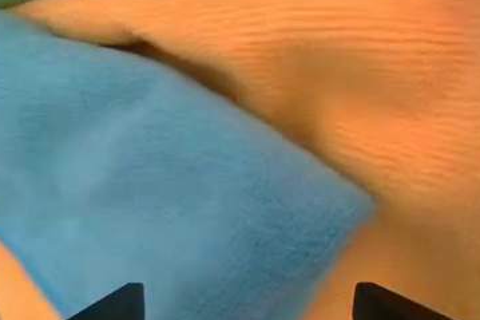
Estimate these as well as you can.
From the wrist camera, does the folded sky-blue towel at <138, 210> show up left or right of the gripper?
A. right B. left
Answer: B
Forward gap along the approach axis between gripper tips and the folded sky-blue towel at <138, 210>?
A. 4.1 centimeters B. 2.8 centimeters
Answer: B
